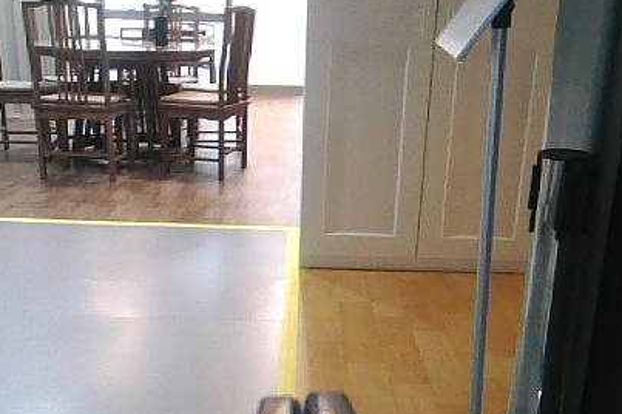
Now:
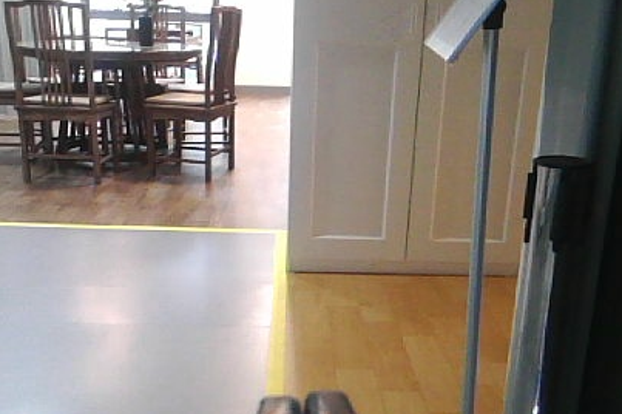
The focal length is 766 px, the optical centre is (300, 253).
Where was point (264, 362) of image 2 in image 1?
[277, 355]
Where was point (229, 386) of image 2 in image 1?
[241, 379]
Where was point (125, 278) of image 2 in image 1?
[140, 274]
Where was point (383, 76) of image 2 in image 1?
[395, 75]
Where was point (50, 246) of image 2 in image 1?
[65, 242]
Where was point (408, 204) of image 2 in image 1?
[418, 202]
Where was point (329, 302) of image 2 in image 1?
[340, 297]
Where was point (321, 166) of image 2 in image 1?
[333, 163]
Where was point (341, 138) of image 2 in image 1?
[353, 136]
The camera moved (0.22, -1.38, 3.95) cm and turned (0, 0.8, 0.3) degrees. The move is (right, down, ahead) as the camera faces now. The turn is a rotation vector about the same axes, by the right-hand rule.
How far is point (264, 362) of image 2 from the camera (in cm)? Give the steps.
In image 1: (277, 355)
Lens distortion: small
Without the rotation = (277, 355) rotated by (0, -0.8, -0.3) degrees = (267, 355)
Shift in y = 355 - 362 = -7 px, too small to triangulate
Depth by eye ≈ 234.5 cm
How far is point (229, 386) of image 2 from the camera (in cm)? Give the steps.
In image 1: (241, 379)
Lens distortion: small
Without the rotation = (241, 379) rotated by (0, -0.8, -0.3) degrees = (231, 379)
Shift in y = 379 - 386 = -7 px, too small to triangulate
Depth by eye ≈ 220.0 cm
